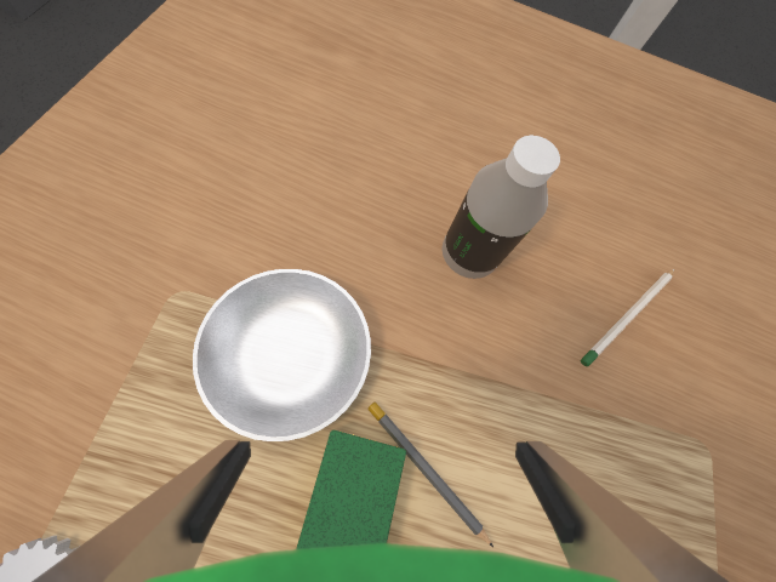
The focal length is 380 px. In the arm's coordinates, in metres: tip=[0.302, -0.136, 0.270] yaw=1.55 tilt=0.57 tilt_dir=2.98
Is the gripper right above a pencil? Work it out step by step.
Pencil: at (429, 472)
Spot straight below the gripper: (360, 437)
Gap right in the image ≈ 0.053 m
Gap up in the image ≈ -0.024 m
Image right, in the arm's axes = (cos(yaw), sin(yaw)) = (cos(1.55), sin(1.55)) = (0.021, 1.000)
Image up, in the arm's axes = (-sin(yaw), cos(yaw)) = (-1.000, 0.021)
Move = gap right * image right + gap up * image up = 0.053 * (0.021, 1.000) + (-0.024) * (-1.000, 0.021) = (0.025, 0.052) m
Goal = tip + move = (0.302, -0.136) + (0.025, 0.052) = (0.327, -0.084) m
Distance to move = sqrt(0.025^2 + 0.052^2) = 0.058 m
Lined up (within 0.02 m)? 0.058 >= 0.02, so no
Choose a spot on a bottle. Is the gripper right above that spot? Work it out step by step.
Bottle: at (501, 207)
Spot straight below the gripper: (360, 437)
Gap right in the image ≈ 0.089 m
Gap up in the image ≈ 0.147 m
Image right, in the arm's axes = (cos(yaw), sin(yaw)) = (cos(1.55), sin(1.55)) = (0.021, 1.000)
Image up, in the arm's axes = (-sin(yaw), cos(yaw)) = (-1.000, 0.021)
Move = gap right * image right + gap up * image up = 0.089 * (0.021, 1.000) + 0.147 * (-1.000, 0.021) = (-0.145, 0.092) m
Goal = tip + move = (0.302, -0.136) + (-0.145, 0.092) = (0.157, -0.044) m
Distance to move = sqrt((-0.145)^2 + 0.092^2) = 0.172 m
Lined up (within 0.02 m)? 0.172 >= 0.02, so no
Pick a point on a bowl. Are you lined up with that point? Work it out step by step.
Bowl: at (281, 354)
Spot straight below the gripper: (360, 437)
Gap right in the image ≈ -0.064 m
Gap up in the image ≈ 0.062 m
Image right, in the arm's axes = (cos(yaw), sin(yaw)) = (cos(1.55), sin(1.55)) = (0.021, 1.000)
Image up, in the arm's axes = (-sin(yaw), cos(yaw)) = (-1.000, 0.021)
Move = gap right * image right + gap up * image up = -0.064 * (0.021, 1.000) + 0.062 * (-1.000, 0.021) = (-0.063, -0.063) m
Goal = tip + move = (0.302, -0.136) + (-0.063, -0.063) = (0.239, -0.199) m
Distance to move = sqrt((-0.063)^2 + (-0.063)^2) = 0.089 m
Lined up (within 0.02 m)? 0.089 >= 0.02, so no
